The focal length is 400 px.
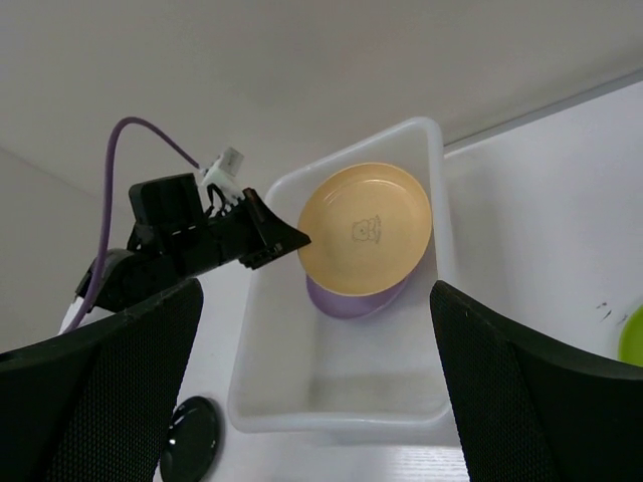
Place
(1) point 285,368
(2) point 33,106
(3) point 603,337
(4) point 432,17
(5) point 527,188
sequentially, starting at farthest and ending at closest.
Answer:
(2) point 33,106, (1) point 285,368, (5) point 527,188, (4) point 432,17, (3) point 603,337

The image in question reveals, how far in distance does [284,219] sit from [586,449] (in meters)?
0.616

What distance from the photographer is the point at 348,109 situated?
2.013 ft

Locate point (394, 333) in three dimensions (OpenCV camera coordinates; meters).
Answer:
(0.088, 0.133, 0.546)

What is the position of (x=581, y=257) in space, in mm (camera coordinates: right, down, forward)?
(287, 22, 447)

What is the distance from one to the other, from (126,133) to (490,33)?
604mm

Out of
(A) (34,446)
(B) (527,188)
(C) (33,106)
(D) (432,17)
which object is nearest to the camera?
(A) (34,446)

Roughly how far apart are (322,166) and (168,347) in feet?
1.707

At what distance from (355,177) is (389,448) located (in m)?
0.369

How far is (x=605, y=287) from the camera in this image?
1.372ft

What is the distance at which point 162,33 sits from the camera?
52.1 centimetres

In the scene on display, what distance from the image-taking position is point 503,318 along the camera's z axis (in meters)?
0.103

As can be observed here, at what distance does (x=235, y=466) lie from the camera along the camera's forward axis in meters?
0.608

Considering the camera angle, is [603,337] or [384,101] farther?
[384,101]

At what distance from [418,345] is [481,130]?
35.3cm

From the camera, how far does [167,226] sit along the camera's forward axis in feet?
1.390

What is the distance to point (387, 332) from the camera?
1.814ft

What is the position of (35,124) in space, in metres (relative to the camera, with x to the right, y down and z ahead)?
(-0.520, -0.201, 0.688)

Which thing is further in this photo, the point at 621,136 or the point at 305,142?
the point at 305,142

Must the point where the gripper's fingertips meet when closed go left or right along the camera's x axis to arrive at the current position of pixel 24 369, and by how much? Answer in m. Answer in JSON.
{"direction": "left", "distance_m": 0.046}

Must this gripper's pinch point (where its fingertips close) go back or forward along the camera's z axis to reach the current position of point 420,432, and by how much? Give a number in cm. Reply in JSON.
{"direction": "forward", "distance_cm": 19.8}

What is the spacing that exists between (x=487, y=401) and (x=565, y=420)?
0.108 ft

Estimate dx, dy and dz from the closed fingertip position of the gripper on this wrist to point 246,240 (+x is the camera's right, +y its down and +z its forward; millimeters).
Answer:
(-100, -16, 351)

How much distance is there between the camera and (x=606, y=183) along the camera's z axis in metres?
0.467

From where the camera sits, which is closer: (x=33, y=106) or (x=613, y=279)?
(x=613, y=279)

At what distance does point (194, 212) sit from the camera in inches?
17.42

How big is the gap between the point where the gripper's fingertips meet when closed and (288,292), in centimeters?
48.0
